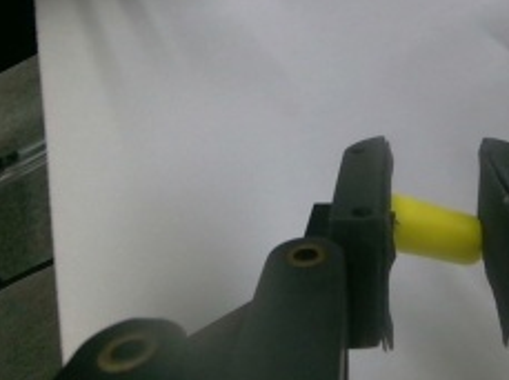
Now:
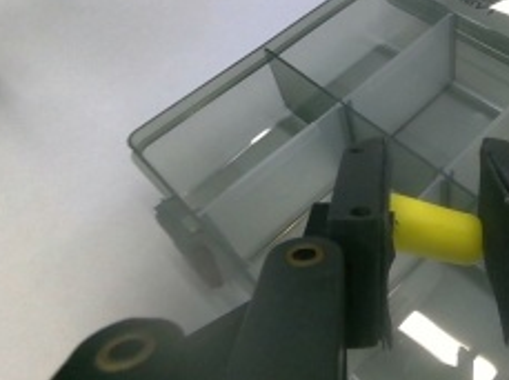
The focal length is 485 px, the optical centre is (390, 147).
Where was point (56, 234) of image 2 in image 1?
[397, 44]
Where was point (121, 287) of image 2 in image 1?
[475, 92]
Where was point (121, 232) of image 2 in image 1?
[465, 48]
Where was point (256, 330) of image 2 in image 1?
on the gripper
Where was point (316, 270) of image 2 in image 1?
on the gripper
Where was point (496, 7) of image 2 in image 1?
out of view
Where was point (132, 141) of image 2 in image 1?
out of view
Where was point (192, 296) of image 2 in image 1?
out of view
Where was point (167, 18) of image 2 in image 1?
out of view
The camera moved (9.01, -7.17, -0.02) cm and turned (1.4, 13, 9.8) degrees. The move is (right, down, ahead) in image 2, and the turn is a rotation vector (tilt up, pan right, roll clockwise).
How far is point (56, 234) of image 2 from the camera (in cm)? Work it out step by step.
Same point in image 1: (397, 44)
Lens distortion: small
With the camera's turn undone = (397, 44) rotated by (-1.4, -13, -9.8) degrees = (269, 64)
Disparity in x = 269 − 56 = 213 px
Pixels from centre = 269 − 390 = -121 px
Depth = (focal length × move right − pixels from centre × move ahead) / disparity = (485 × 9.01 − (-121) × (-0.02)) / 213 = (4369.85 − 2.42) / 213 = 4367.43 / 213 = 20.5 cm
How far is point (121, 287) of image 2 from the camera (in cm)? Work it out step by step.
Same point in image 1: (475, 92)
Lens distortion: small
With the camera's turn undone = (475, 92) rotated by (-1.4, -13, -9.8) degrees = (355, 100)
Disparity in x = 355 − 121 = 234 px
Pixels from centre = 355 − 390 = -35 px
Depth = (focal length × move right − pixels from centre × move ahead) / disparity = (485 × 9.01 − (-35) × (-0.02)) / 234 = (4369.85 − 0.7) / 234 = 4369.15 / 234 = 18.7 cm
